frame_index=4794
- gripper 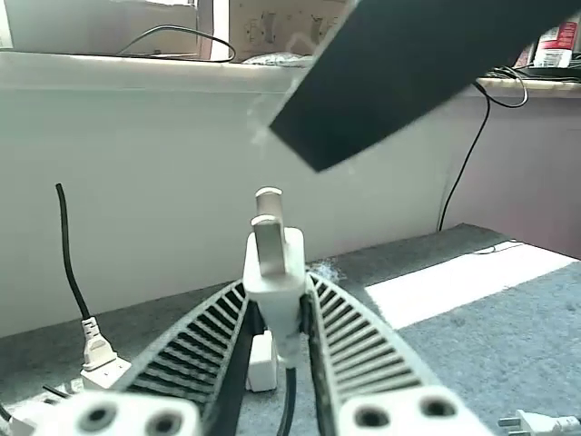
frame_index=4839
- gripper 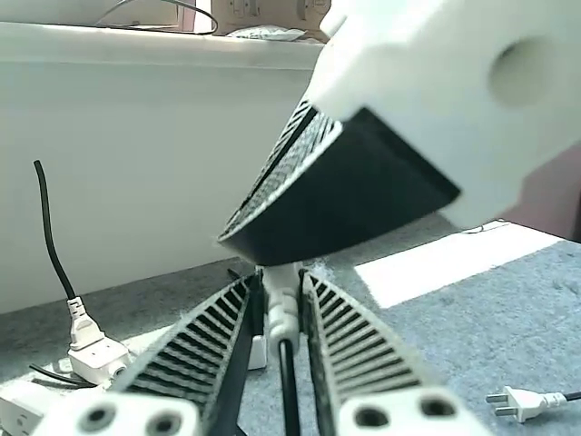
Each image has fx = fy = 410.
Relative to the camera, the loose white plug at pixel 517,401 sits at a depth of 29.6 cm.
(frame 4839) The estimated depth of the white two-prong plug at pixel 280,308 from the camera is 11.7 cm.
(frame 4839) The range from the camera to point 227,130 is 48.4 cm.
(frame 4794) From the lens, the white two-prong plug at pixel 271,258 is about 11.6 cm away.
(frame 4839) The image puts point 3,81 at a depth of 35.0 cm.
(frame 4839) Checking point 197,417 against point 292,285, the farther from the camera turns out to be point 292,285.
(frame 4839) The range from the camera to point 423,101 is 7.9 cm.
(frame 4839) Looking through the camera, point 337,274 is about 52.4 cm away.
